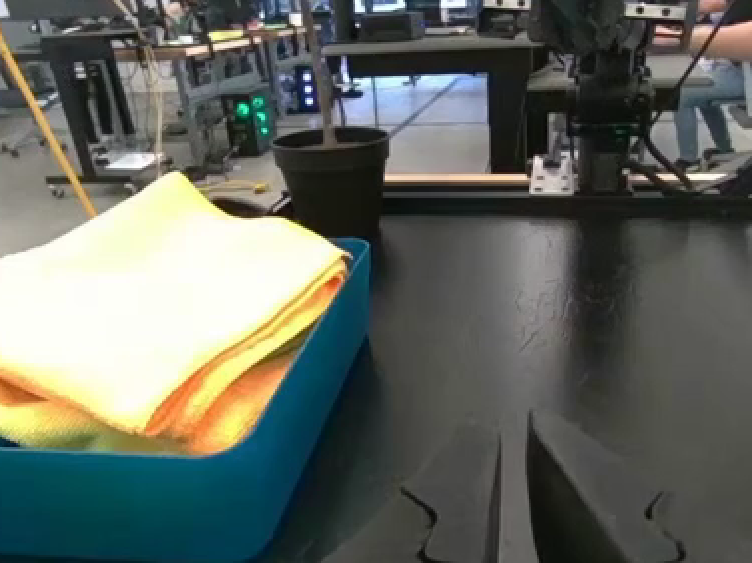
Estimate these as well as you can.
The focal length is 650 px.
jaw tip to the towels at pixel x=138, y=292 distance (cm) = 30.4
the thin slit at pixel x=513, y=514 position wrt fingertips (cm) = right: 1.8, down: 13.4 and forward: 16.5
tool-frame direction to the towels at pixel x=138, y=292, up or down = down
